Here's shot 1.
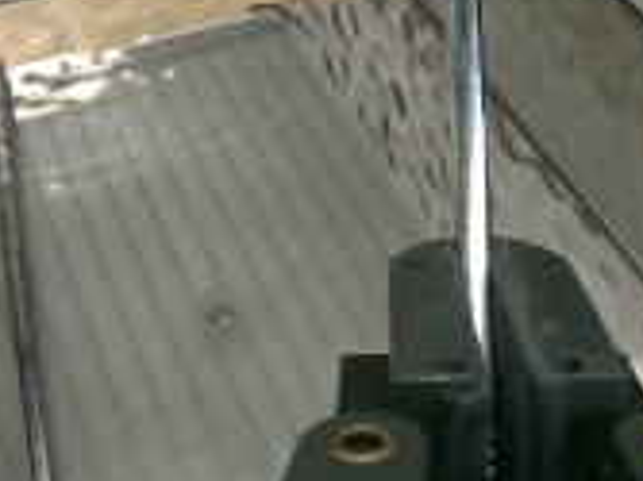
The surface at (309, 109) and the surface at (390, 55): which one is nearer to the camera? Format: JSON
{"value": "surface at (390, 55)"}
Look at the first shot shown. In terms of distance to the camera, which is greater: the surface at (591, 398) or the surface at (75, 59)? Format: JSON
{"value": "surface at (75, 59)"}
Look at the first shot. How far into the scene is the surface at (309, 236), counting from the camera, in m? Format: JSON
{"value_m": 0.270}
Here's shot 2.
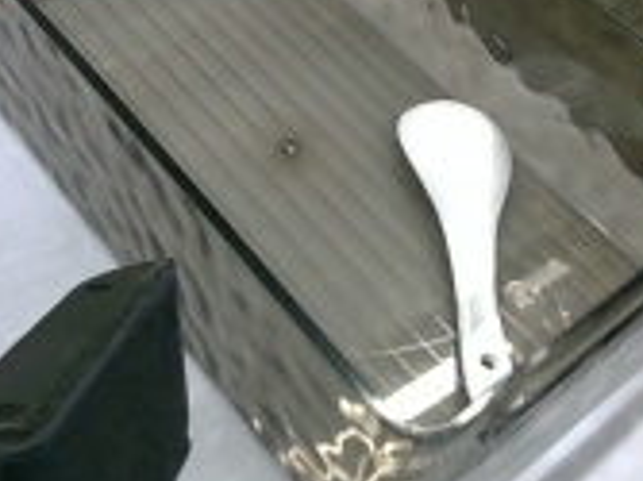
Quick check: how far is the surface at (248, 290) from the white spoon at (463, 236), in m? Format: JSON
{"value_m": 0.109}
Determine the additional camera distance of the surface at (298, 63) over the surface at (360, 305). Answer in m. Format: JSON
{"value_m": 0.066}
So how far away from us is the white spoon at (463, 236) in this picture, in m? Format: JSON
{"value_m": 0.280}
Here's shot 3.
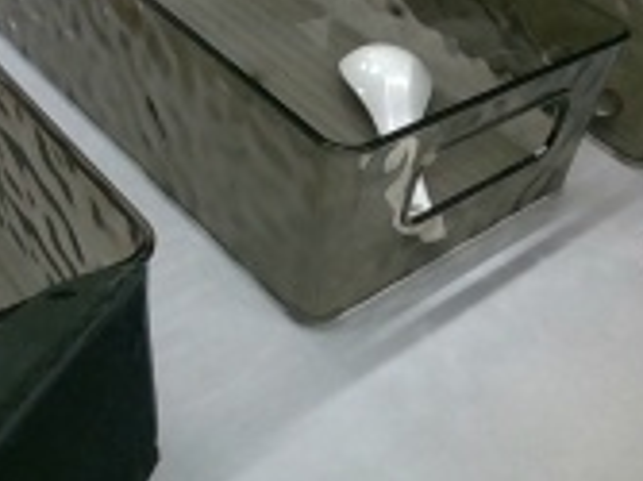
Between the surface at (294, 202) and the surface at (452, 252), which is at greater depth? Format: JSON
{"value": "surface at (452, 252)"}
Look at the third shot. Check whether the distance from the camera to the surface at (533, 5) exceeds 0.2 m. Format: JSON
{"value": true}
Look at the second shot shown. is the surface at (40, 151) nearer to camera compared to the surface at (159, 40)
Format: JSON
{"value": true}
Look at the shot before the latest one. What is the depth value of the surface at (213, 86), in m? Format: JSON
{"value_m": 0.323}
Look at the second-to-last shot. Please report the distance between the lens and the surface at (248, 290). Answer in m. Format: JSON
{"value_m": 0.193}
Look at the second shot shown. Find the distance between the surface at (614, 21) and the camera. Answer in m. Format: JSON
{"value_m": 0.259}
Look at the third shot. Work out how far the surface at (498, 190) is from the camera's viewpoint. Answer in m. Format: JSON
{"value_m": 0.311}
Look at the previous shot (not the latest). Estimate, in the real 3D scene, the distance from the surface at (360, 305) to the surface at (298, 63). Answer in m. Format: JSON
{"value_m": 0.115}
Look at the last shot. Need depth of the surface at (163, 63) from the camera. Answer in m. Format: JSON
{"value_m": 0.283}
